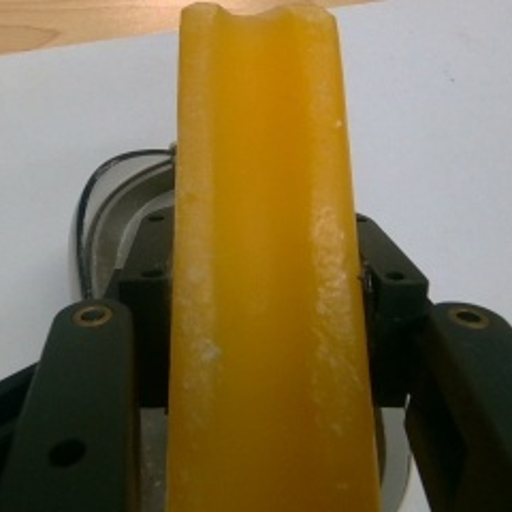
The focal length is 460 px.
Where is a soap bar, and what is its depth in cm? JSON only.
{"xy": [272, 417], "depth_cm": 7.2}
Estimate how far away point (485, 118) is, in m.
0.23
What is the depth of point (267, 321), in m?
0.08
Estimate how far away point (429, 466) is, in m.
0.07
